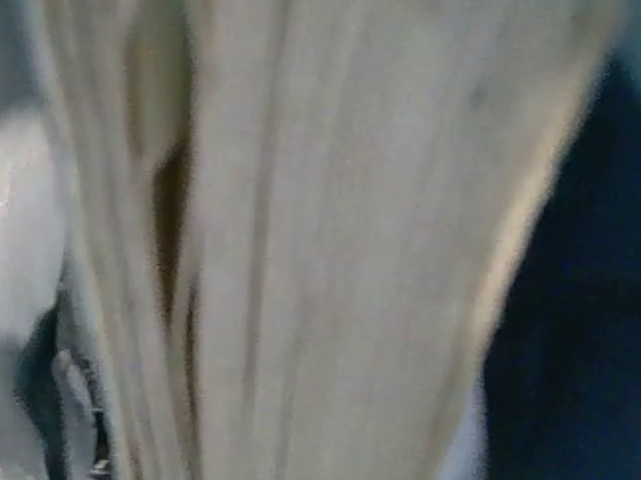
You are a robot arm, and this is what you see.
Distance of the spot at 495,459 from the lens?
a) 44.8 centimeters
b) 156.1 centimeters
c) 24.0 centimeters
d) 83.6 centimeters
c)
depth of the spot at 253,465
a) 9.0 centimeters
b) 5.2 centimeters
b)
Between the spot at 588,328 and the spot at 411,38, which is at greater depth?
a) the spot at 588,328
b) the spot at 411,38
a)
